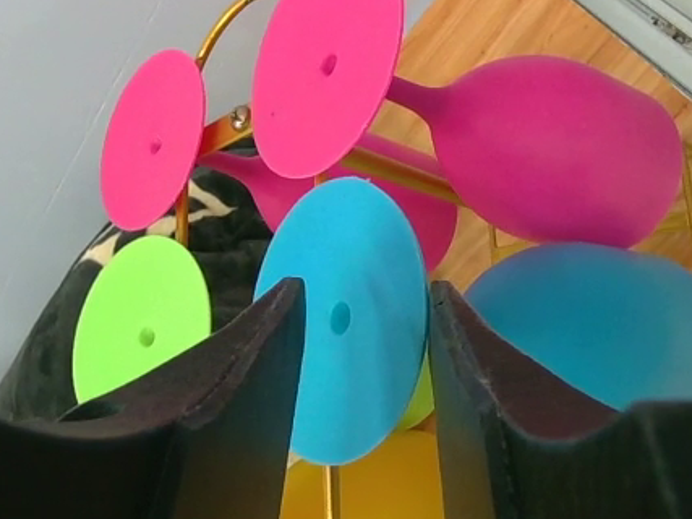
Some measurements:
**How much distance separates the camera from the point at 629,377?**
It's about 8.1 in away.

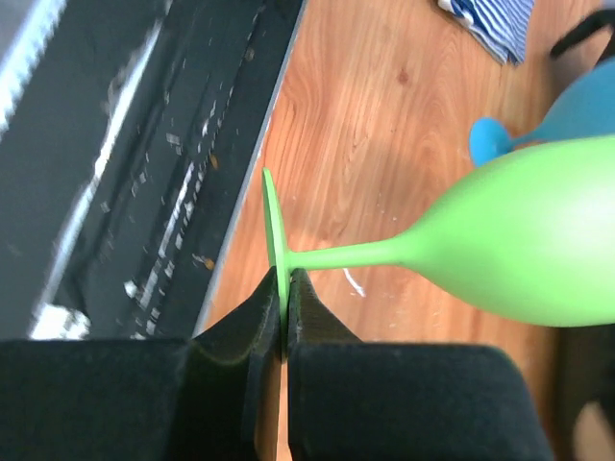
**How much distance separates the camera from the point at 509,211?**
It's about 5.2 in away.

